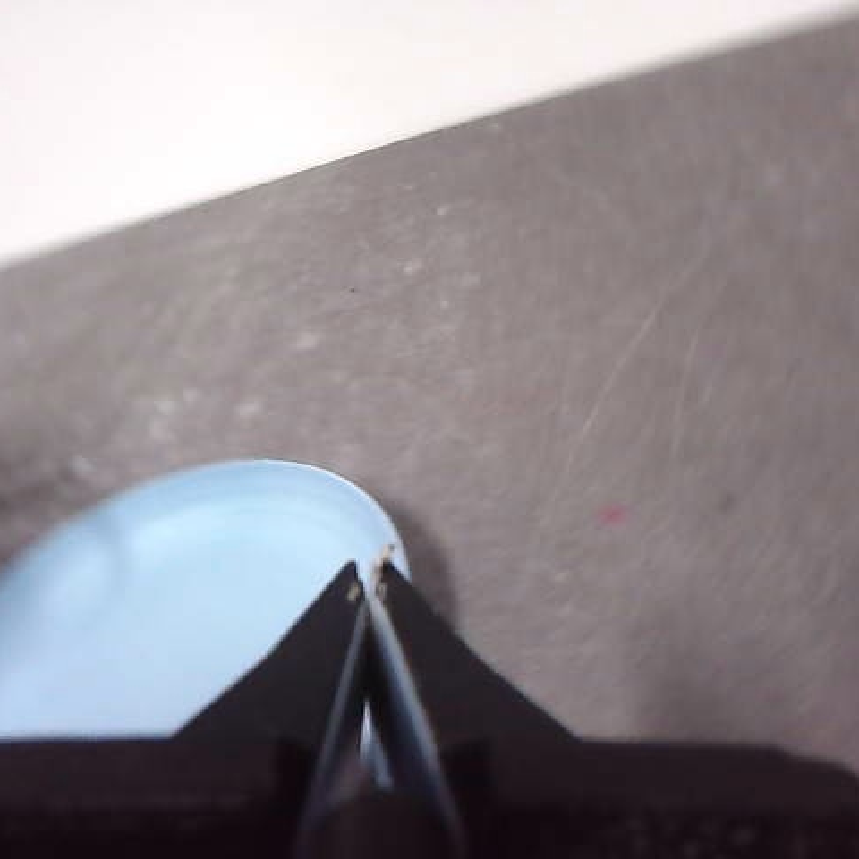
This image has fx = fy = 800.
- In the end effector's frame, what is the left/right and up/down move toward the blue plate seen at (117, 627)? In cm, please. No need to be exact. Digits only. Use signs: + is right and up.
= -10, -12
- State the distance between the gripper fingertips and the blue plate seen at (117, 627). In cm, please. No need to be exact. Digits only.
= 23
